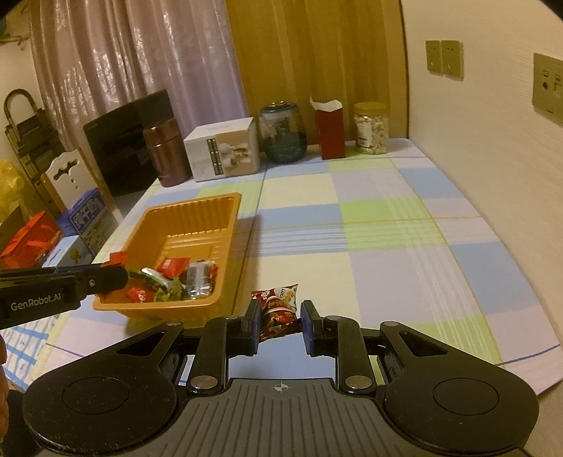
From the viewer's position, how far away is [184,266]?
420mm

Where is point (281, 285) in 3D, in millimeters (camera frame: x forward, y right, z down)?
(387, 2, 62)

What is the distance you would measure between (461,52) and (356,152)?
16.90 inches

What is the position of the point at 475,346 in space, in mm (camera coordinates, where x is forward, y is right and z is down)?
(241, 242, 128)

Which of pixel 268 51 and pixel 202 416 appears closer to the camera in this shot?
pixel 202 416

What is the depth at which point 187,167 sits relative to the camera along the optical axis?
750 millimetres

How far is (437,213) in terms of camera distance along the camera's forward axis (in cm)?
44.8

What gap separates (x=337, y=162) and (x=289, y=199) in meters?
0.208

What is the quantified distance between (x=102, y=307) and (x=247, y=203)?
1.265ft

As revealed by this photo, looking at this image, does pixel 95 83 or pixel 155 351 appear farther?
pixel 95 83

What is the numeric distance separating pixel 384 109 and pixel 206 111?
50.78 inches

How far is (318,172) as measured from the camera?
0.651 meters

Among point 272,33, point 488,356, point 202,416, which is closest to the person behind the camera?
point 202,416

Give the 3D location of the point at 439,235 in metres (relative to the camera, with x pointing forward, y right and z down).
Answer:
(0.403, 0.280, -0.014)

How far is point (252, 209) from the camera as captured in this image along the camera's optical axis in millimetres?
568

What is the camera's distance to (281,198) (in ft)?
1.910

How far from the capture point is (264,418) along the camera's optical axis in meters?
0.046

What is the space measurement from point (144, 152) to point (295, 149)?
61.4cm

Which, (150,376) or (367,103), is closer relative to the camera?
(150,376)

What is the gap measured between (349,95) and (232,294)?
2.198ft

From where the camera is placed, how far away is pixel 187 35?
1.178 m

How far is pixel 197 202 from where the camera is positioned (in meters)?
0.505

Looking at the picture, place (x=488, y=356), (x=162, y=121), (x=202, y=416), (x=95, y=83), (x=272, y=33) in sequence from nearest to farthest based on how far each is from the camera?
(x=202, y=416) < (x=488, y=356) < (x=272, y=33) < (x=162, y=121) < (x=95, y=83)
